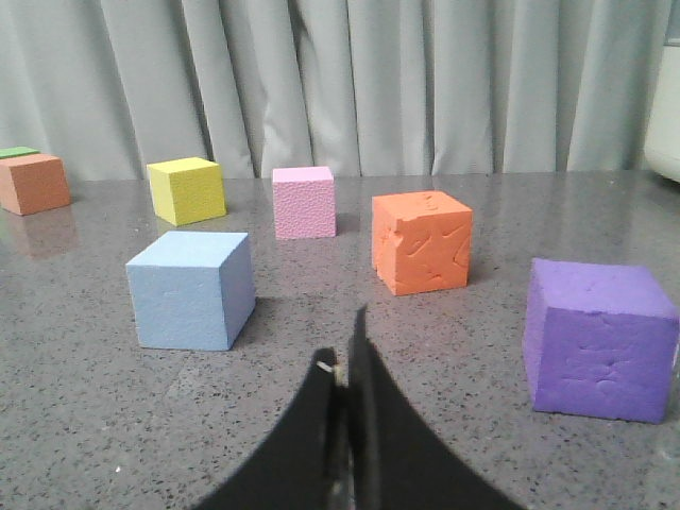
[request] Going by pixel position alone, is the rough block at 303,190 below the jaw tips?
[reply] no
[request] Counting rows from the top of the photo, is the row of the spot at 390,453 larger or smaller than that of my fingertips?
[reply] larger
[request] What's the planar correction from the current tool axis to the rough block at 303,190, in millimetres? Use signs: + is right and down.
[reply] -38, 59
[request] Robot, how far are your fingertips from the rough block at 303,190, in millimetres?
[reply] 400
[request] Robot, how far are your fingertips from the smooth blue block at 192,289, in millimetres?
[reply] 222
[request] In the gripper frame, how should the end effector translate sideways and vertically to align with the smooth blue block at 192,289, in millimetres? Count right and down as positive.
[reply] -92, 68
